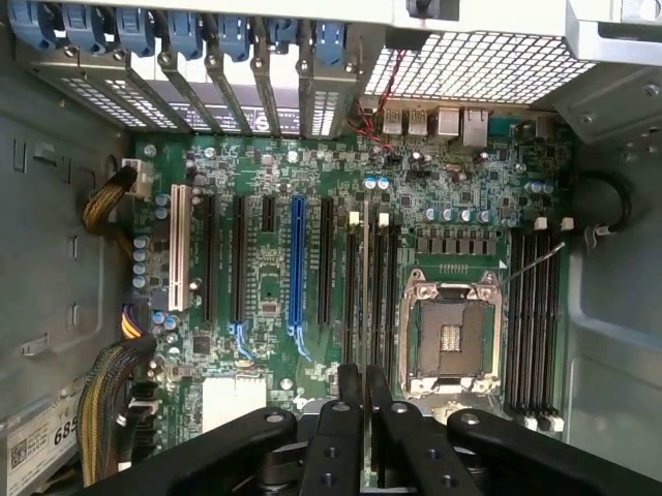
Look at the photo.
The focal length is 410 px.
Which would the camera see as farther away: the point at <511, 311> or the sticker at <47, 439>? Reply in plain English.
Of the two, the point at <511, 311> and the sticker at <47, 439>, the farther is the point at <511, 311>.

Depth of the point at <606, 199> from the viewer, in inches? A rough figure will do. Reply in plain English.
The point at <606, 199> is at a depth of 11 inches.

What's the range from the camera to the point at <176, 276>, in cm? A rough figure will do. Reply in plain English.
Seen from the camera, the point at <176, 276> lies at a depth of 27 centimeters.

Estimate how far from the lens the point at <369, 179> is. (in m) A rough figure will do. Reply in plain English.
The point at <369, 179> lies at roughly 0.29 meters from the camera.

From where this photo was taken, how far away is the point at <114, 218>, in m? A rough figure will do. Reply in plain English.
The distance from the camera to the point at <114, 218> is 0.27 meters.

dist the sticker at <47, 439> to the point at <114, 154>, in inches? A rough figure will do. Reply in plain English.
Going straight from the sticker at <47, 439> to the point at <114, 154> covers 7 inches.

